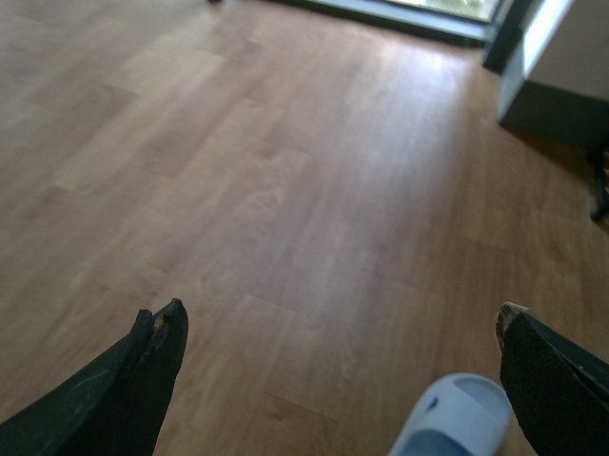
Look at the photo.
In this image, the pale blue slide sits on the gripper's right.
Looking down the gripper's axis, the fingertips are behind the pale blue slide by 7.1 in.
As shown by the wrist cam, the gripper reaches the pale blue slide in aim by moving down.
